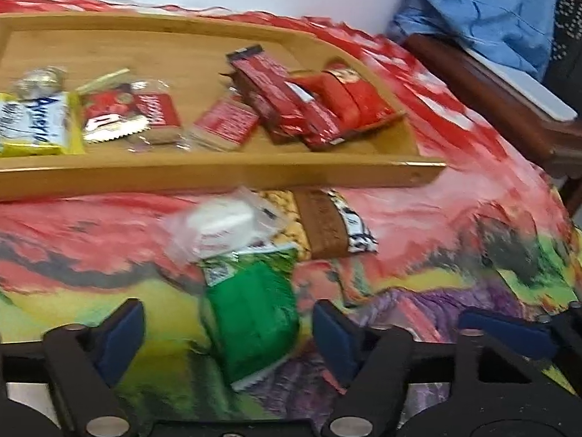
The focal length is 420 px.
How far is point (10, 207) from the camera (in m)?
0.199
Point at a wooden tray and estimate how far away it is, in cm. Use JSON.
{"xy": [183, 52], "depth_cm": 37.0}
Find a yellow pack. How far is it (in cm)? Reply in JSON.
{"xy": [4, 125], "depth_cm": 21.3}
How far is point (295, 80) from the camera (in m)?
0.334
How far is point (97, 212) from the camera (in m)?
0.212
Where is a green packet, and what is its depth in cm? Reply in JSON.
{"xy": [251, 298], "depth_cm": 18.4}
